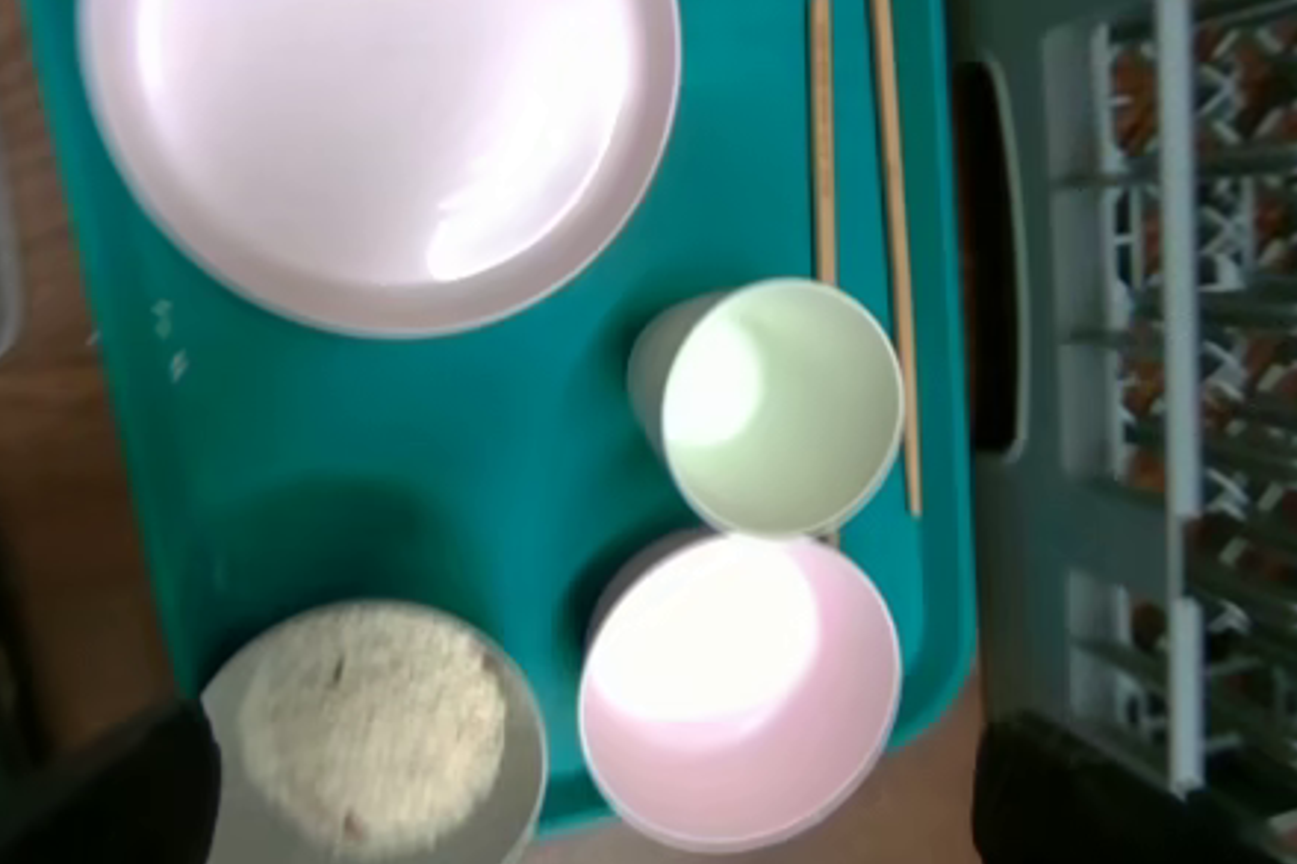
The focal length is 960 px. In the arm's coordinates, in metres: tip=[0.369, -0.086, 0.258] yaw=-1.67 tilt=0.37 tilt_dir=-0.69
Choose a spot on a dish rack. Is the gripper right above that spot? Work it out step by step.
Dish rack: pixel (1257, 75)
Going straight down, the gripper lands at: (446, 397)
Offset right in the picture ~ 0.319 m
Offset up in the picture ~ 0.126 m
Picture right, in the arm's axes = (cos(yaw), sin(yaw)) = (cos(-1.67), sin(-1.67)) = (-0.099, -0.995)
Picture up, in the arm's axes = (-sin(yaw), cos(yaw)) = (0.995, -0.099)
Move = offset right * picture right + offset up * picture up = 0.319 * (-0.099, -0.995) + 0.126 * (0.995, -0.099) = (0.094, -0.330) m
New position = tip + move = (0.369, -0.086) + (0.094, -0.330) = (0.463, -0.416) m
Length of the move = sqrt(0.094**2 + (-0.330)**2) = 0.343 m
Lined up (within 0.02 m)? 0.343 >= 0.02, so no
